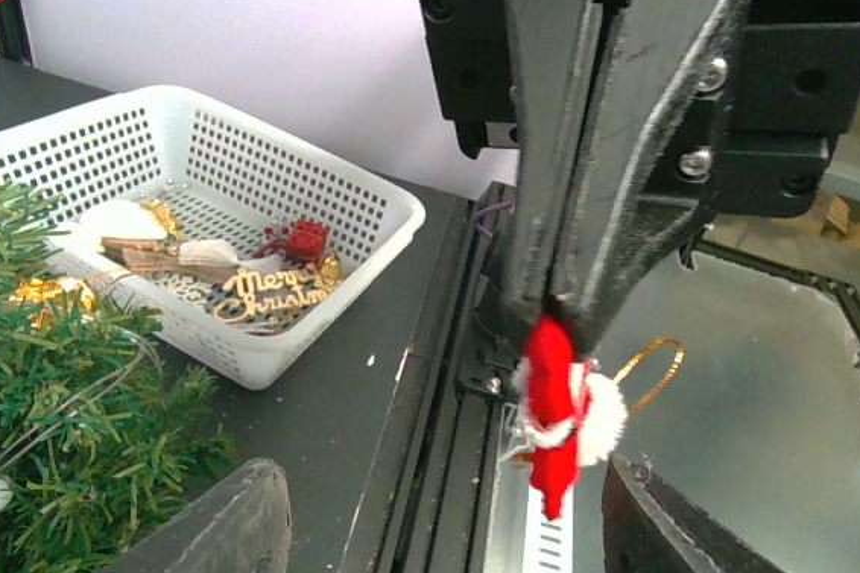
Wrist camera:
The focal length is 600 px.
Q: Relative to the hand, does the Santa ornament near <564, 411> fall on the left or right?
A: right
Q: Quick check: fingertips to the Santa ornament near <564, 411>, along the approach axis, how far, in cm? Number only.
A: 0.9
